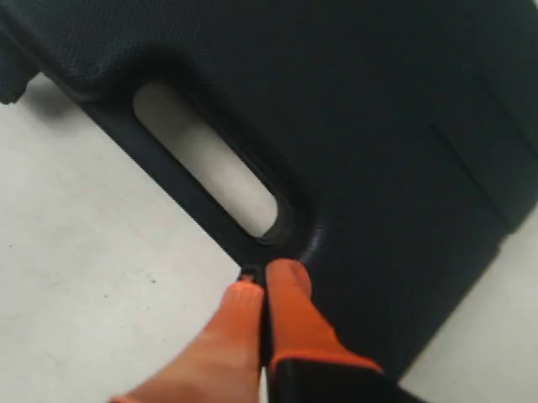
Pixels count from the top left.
**Gripper needs to face the black tool case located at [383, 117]. What's the shift across and up/down? I need it in centimeters. Format: JSON Count right and up as positive.**
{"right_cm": 5.8, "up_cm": 3.2}

**How far must the jaws travel forward to reach the level of the black tool case? I need it in centimeters. Format: JSON**
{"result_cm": 10.0}

